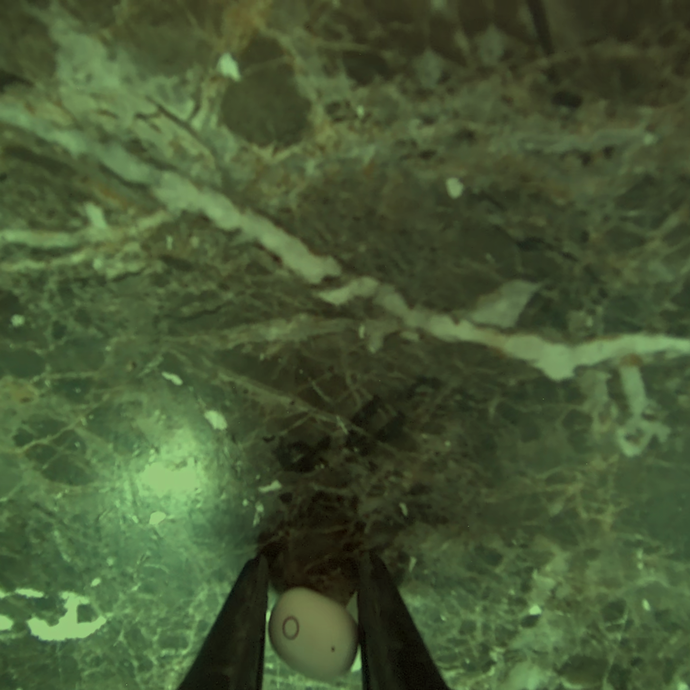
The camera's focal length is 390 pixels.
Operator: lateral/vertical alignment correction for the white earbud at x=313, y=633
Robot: 0.2 cm to the right, 0.3 cm down
